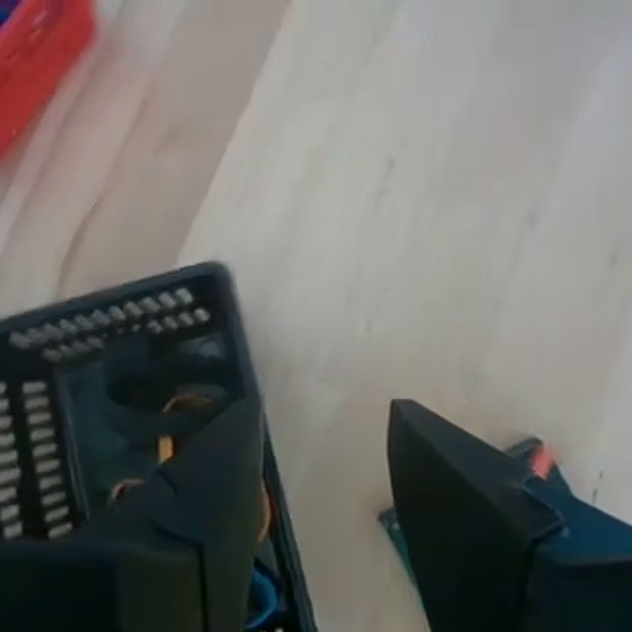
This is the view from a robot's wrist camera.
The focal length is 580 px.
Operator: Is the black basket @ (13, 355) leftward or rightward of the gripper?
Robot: left
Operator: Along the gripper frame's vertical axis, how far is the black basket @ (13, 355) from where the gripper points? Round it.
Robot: down by 4 centimetres
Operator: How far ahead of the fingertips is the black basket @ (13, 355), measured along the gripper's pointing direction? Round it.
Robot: 12 centimetres
